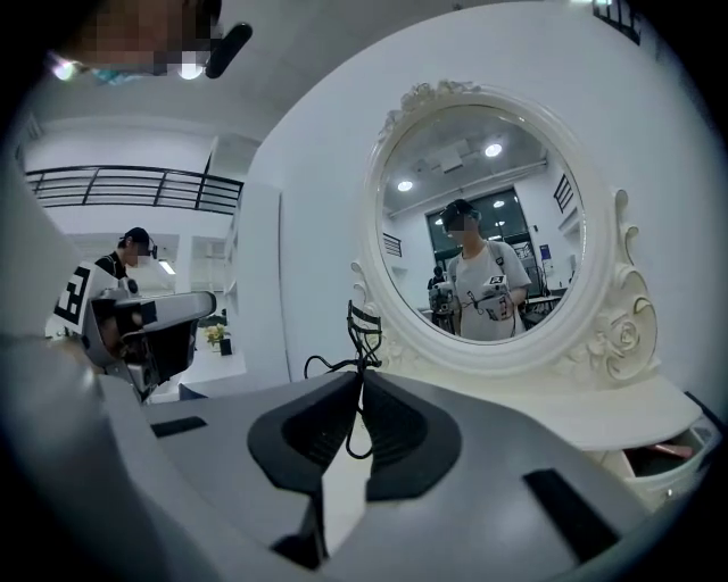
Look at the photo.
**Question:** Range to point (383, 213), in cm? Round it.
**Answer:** ~46 centimetres

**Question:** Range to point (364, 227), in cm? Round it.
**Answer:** ~46 centimetres

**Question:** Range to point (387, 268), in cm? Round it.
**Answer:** ~44 centimetres

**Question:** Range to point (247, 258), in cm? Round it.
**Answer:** ~85 centimetres

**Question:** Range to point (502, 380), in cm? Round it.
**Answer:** ~24 centimetres

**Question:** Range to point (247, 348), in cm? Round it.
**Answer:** ~78 centimetres

